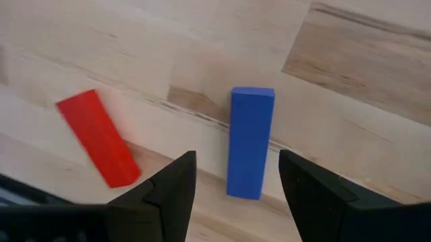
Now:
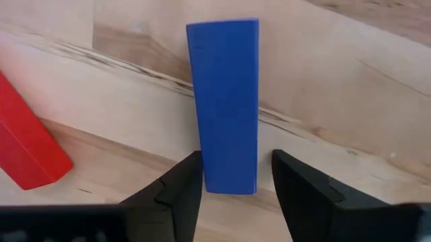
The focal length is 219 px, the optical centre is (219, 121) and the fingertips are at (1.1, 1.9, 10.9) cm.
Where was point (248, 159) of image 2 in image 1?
[257, 175]
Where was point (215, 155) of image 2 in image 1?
[237, 170]
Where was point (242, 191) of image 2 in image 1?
[251, 196]
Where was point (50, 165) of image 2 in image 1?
[128, 172]
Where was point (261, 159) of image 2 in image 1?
[267, 175]
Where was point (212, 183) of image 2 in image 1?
[231, 188]
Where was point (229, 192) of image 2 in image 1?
[242, 196]
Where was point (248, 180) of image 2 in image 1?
[256, 189]
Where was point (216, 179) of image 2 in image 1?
[235, 186]
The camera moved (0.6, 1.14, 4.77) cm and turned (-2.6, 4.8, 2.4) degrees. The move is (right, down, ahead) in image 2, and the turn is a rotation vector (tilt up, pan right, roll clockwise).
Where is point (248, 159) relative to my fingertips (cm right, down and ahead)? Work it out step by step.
Same point in image 1: (257, 175)
Lens distortion: small
Without the rotation = (257, 175) rotated by (2.6, -4.8, -2.4) degrees = (240, 163)
Parallax in x = 240 − 248 = -8 px, too small to triangulate
Depth by eye ≈ 9.1 cm
Right of the camera = (x − centre x) × depth ÷ focal length = (248 − 219) × 9.1 ÷ 219 = 1.2 cm
Down from the camera = (y − centre y) × depth ÷ focal length = (159 − 121) × 9.1 ÷ 219 = 1.6 cm
Offset = (right, down, depth) − fingertips = (1.2, 1.6, 9.1) − (1.1, 1.9, 10.9) = (0.1, -0.3, -1.8) cm
Would the fingertips close on that exact spot? yes
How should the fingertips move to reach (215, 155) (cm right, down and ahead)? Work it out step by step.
Same point in image 1: (237, 170)
Lens distortion: small
Without the rotation = (237, 170) rotated by (2.6, -4.8, -2.4) degrees = (220, 159)
Parallax in x = 220 − 215 = 5 px, too small to triangulate
Depth by eye ≈ 9.2 cm
Right of the camera = (x − centre x) × depth ÷ focal length = (215 − 219) × 9.2 ÷ 219 = -0.2 cm
Down from the camera = (y − centre y) × depth ÷ focal length = (155 − 121) × 9.2 ÷ 219 = 1.4 cm
Offset = (right, down, depth) − fingertips = (-0.2, 1.4, 9.2) − (1.1, 1.9, 10.9) = (-1.3, -0.5, -1.7) cm
Would the fingertips close on that exact spot? maybe
